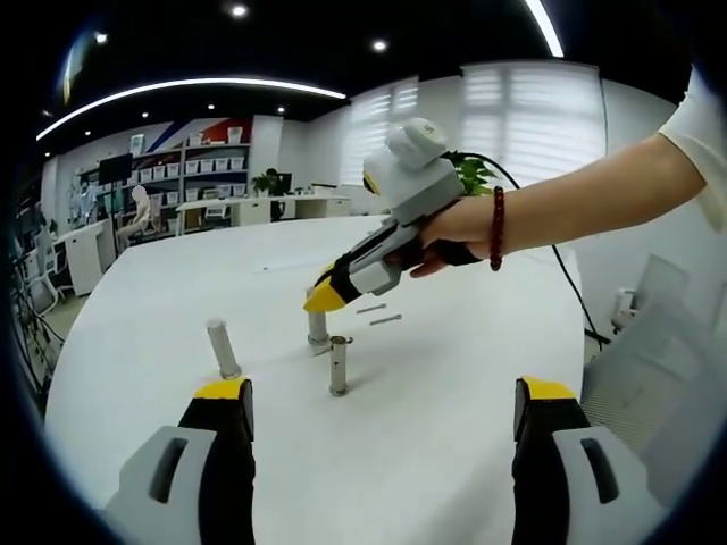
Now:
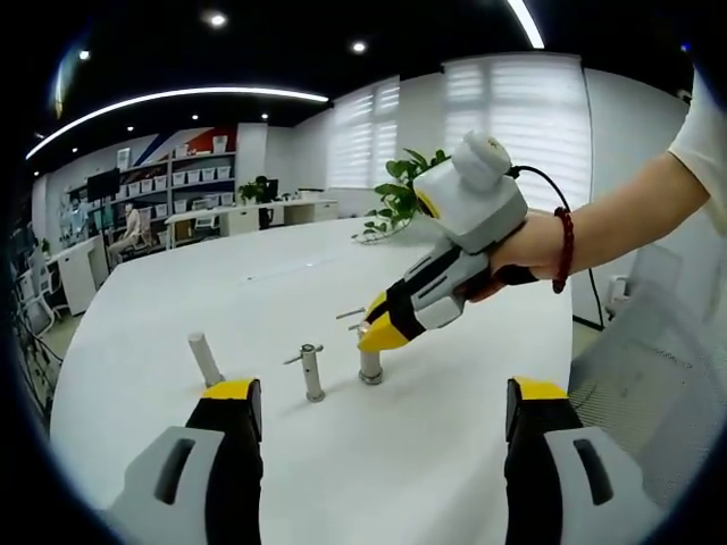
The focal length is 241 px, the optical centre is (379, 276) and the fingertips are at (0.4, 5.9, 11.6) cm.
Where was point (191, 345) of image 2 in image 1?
[209, 332]
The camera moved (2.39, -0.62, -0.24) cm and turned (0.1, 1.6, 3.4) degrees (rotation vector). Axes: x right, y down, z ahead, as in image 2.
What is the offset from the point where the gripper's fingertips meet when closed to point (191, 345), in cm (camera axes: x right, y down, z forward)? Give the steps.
Match in image 1: (209, 332)
Lens distortion: too large to triangulate
Depth ≈ 17.3 cm
Right of the camera ≈ -18.2 cm
Down from the camera ≈ 6.7 cm
From the fingertips = (right, down, depth) - fingertips = (-18.2, 6.7, 17.3) - (0.4, 5.9, 11.6) = (-18.6, 0.8, 5.7) cm
If I closed now, would that point be between the fingertips? no
